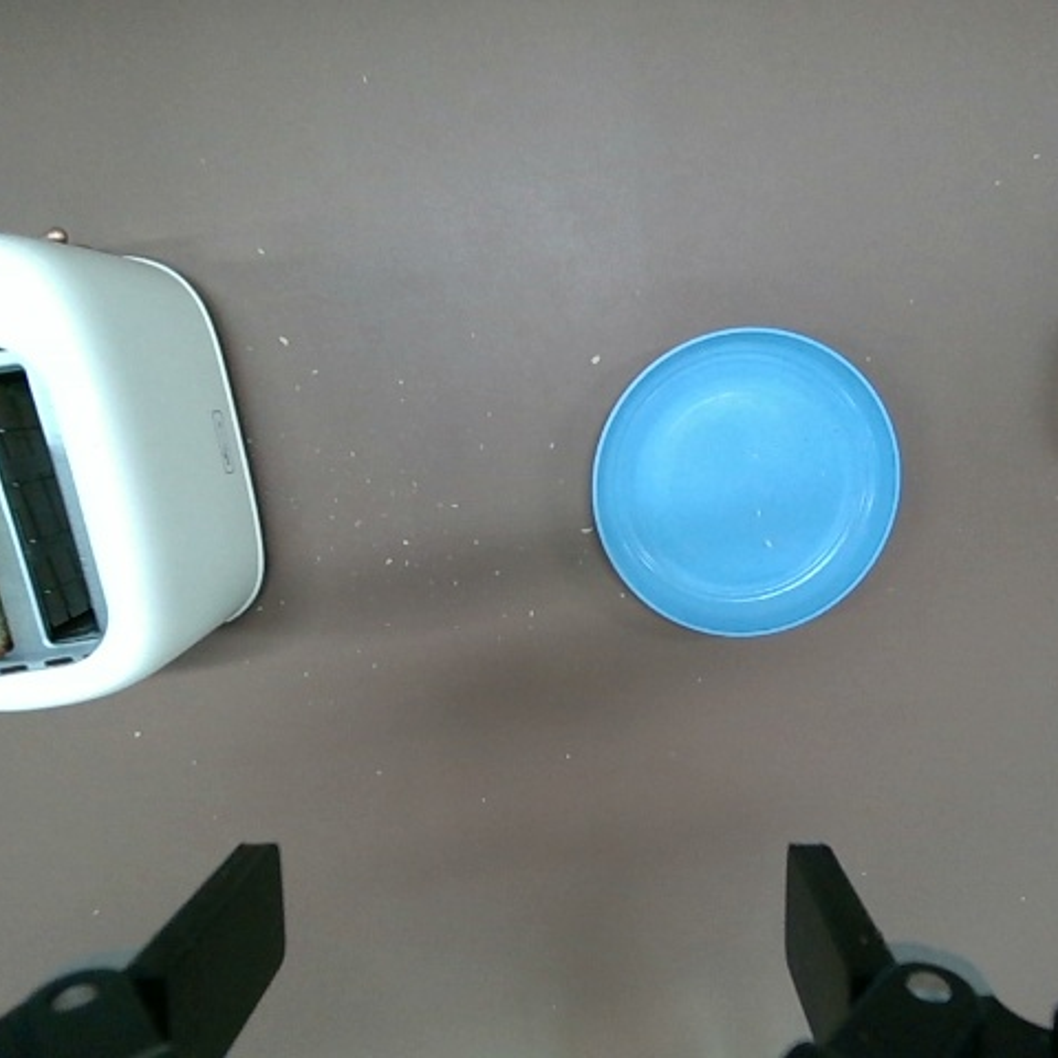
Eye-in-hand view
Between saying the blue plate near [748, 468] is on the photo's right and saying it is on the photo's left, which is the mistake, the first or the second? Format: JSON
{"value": "the second"}
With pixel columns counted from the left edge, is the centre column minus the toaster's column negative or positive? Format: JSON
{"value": "positive"}
